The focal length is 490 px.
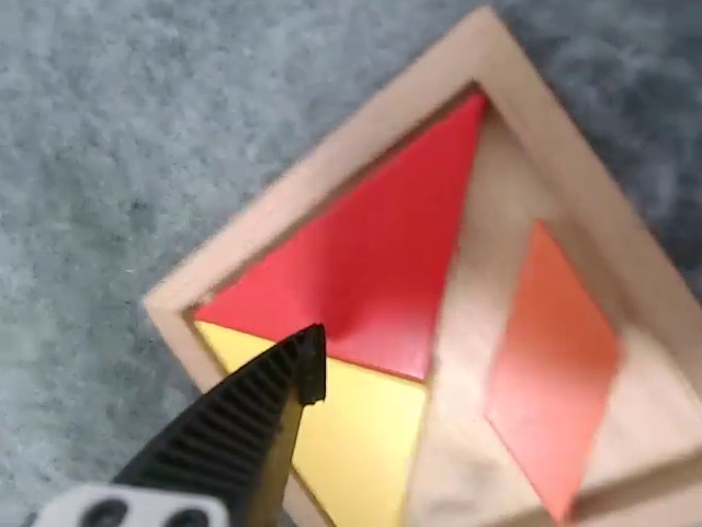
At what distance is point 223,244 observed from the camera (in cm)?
14.2

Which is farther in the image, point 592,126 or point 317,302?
point 317,302

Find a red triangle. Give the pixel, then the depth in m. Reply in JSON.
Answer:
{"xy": [378, 264], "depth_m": 0.129}

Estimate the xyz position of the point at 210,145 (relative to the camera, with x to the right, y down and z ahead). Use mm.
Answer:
(-44, -34, 143)

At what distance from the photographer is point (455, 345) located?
132 mm

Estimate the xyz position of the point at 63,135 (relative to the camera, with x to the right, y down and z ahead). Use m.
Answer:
(-0.098, -0.042, 0.163)

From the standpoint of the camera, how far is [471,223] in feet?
0.399

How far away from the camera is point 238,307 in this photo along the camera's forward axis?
0.486 ft

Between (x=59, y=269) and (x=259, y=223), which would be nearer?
(x=259, y=223)

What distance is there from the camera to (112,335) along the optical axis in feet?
0.580

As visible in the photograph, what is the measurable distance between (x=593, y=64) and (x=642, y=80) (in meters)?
0.010

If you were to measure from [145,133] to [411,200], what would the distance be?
0.086m

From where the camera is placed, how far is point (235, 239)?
140 mm

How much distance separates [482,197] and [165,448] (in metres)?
0.085

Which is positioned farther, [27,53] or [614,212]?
[27,53]

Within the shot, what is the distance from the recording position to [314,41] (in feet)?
0.409

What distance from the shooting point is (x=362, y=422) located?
144 millimetres

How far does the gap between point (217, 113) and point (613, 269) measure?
11.0cm
